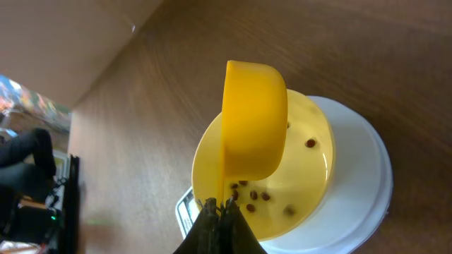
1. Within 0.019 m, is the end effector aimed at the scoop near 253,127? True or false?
false
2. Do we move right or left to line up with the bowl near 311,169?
right
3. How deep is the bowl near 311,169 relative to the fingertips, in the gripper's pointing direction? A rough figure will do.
8 cm
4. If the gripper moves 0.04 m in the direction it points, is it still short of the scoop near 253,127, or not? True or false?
false
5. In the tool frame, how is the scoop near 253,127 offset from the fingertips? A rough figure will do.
right: 1 cm; up: 3 cm; forward: 2 cm
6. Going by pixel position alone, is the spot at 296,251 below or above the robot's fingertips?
below
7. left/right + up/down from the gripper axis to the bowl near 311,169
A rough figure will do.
right: 7 cm; down: 4 cm
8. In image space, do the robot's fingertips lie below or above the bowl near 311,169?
below
